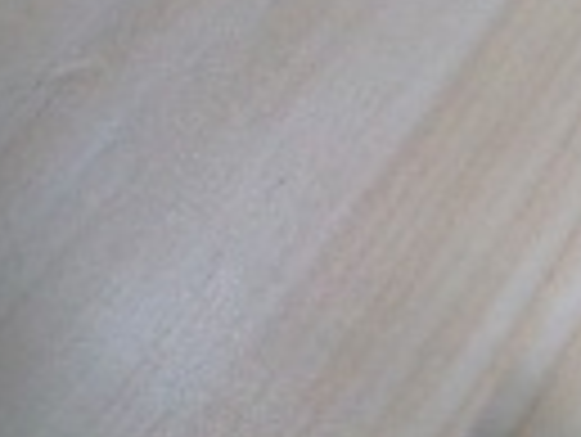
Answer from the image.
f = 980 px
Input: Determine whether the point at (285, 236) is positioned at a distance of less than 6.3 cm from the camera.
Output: no
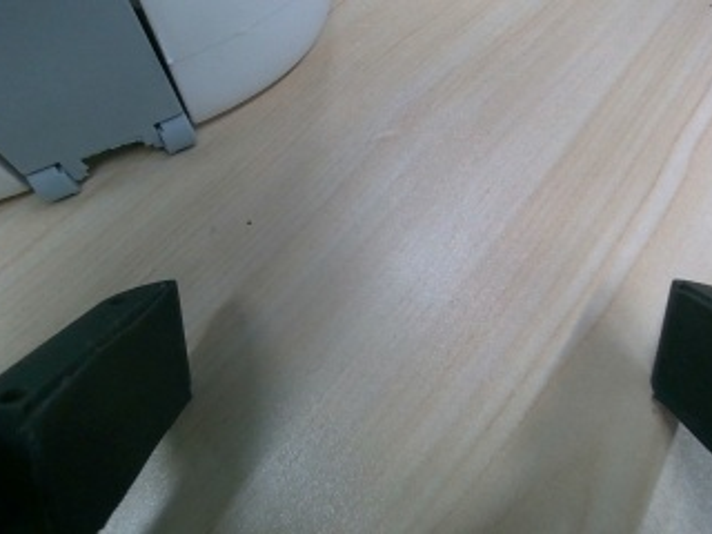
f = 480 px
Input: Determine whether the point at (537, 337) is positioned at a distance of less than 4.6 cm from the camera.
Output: no
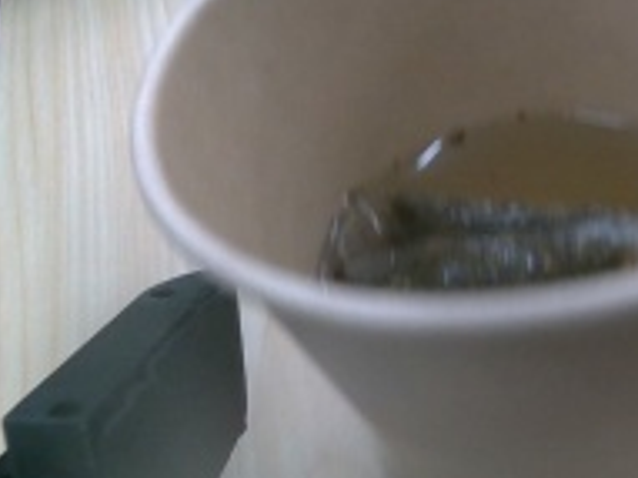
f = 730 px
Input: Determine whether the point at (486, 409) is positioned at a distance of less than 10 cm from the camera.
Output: yes
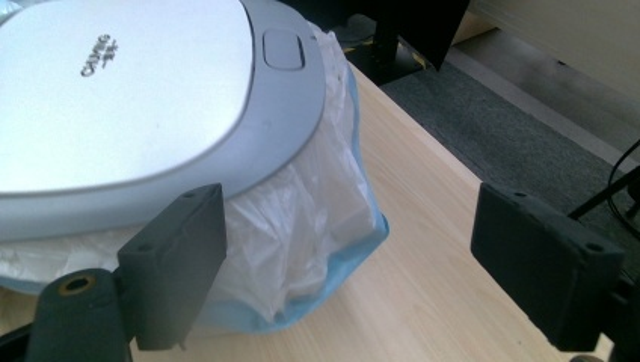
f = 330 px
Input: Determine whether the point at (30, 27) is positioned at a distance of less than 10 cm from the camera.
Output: no
